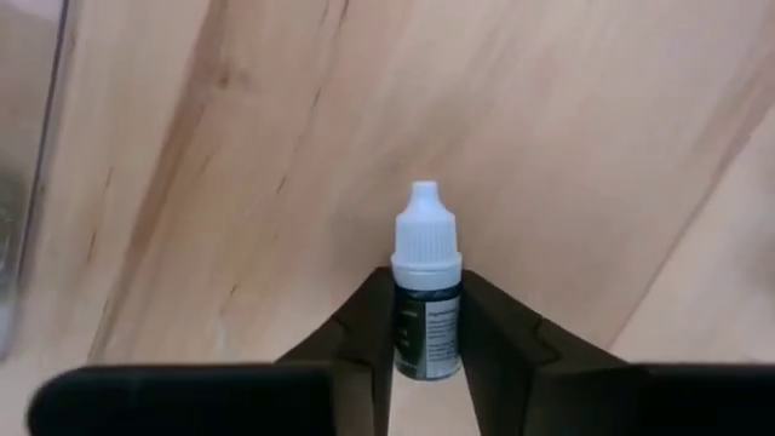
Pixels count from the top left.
open gripper how much for the small dropper bottle (inches)?
Answer: 0.6 inches
The small dropper bottle, length end to end (inches)?
Answer: 1.9 inches
